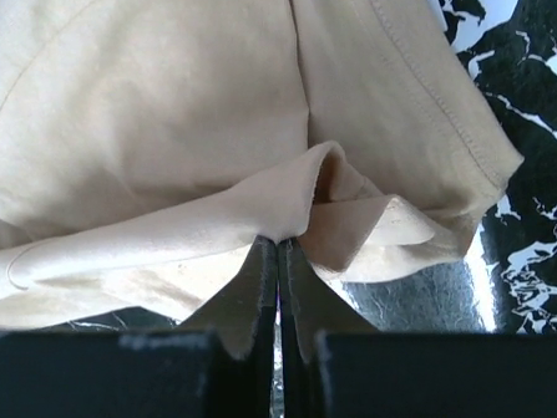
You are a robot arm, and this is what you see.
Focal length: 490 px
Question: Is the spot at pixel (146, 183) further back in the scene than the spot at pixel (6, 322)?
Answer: No.

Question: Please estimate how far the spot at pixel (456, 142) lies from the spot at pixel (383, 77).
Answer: About 4.1cm.

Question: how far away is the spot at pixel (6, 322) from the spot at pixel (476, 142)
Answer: About 30.6cm.

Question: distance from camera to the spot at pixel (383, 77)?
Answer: About 19.0cm.

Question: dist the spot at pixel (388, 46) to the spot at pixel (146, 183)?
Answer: About 12.9cm.

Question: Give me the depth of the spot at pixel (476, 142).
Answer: About 19.6cm.

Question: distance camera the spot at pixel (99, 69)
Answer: About 20.3cm.

